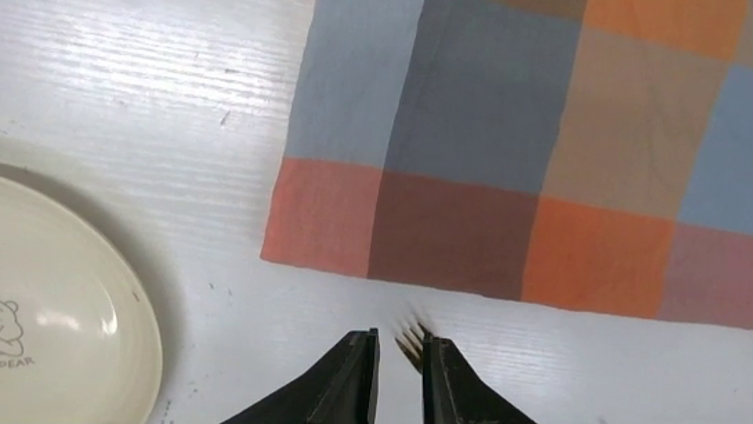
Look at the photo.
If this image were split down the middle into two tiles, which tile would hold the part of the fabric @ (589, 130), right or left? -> Right.
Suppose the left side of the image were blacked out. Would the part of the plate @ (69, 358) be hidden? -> Yes.
